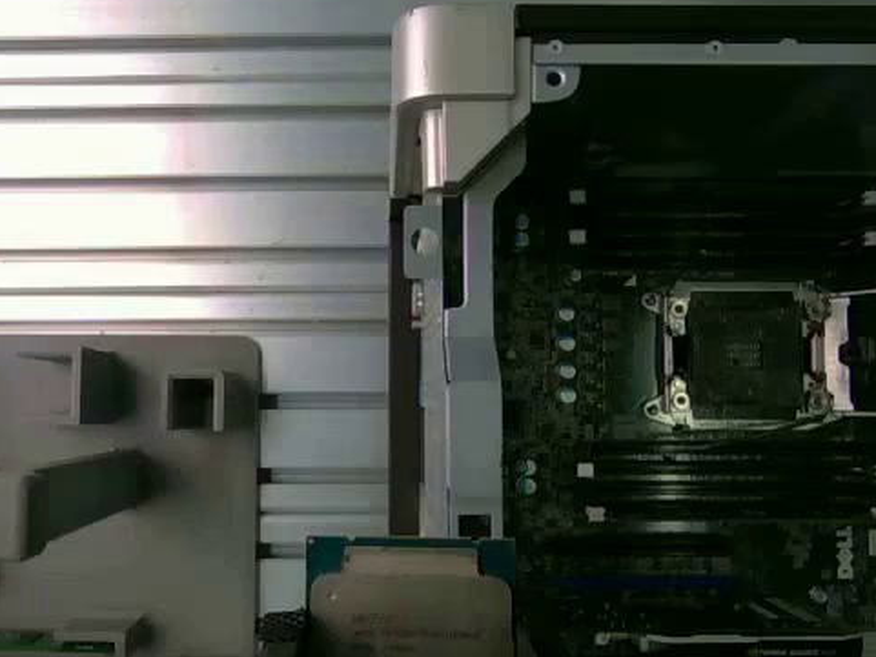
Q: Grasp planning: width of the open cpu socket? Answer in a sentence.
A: To grasp the open cpu socket, the gripper must open about 3.7 inches.
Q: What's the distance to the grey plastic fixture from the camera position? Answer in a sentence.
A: The grey plastic fixture lies at roughly 10.1 inches from the camera.
